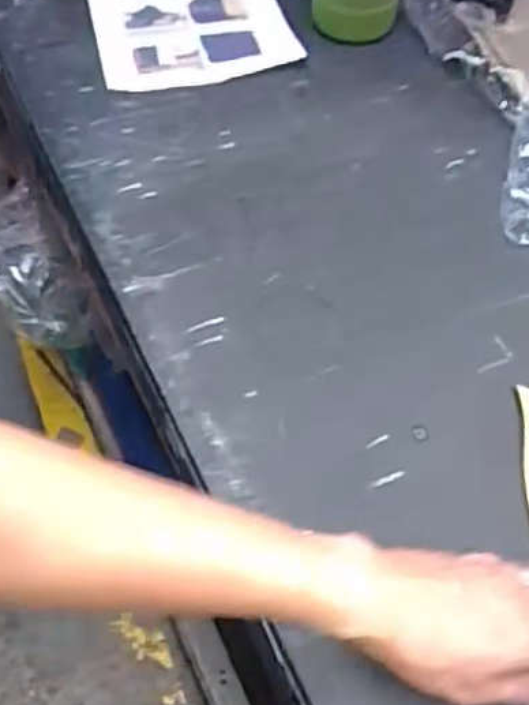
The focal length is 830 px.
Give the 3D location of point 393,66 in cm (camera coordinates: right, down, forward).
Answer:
(14.0, -31.4, 91.5)

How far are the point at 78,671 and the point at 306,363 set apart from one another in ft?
3.038

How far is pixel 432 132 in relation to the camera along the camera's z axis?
839 millimetres

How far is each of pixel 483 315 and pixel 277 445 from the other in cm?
21.5

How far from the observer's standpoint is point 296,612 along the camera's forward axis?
406 millimetres

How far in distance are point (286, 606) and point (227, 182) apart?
0.485 m

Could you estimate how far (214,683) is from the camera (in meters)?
1.165

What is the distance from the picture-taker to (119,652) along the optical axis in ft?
4.465

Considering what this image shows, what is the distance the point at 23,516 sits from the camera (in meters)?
0.360

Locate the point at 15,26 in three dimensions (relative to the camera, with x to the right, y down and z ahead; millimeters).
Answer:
(-295, -386, 966)

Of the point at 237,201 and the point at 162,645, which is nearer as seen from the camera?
the point at 237,201

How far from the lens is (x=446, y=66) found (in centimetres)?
88.7

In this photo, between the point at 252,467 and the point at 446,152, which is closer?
the point at 252,467

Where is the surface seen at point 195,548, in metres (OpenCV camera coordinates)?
(-0.033, 0.093, 0.391)

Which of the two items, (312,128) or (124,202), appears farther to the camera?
(312,128)

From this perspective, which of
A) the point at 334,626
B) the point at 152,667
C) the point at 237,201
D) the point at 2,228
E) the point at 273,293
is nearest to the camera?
the point at 334,626

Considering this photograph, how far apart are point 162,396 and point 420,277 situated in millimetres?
245

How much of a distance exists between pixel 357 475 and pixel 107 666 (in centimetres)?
92.7

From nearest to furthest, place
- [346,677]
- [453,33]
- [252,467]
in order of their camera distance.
[346,677], [252,467], [453,33]

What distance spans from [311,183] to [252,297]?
0.499 feet

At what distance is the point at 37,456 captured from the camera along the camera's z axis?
0.370 meters

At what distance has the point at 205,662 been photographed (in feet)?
3.860

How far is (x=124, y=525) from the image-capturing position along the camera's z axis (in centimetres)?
37.8
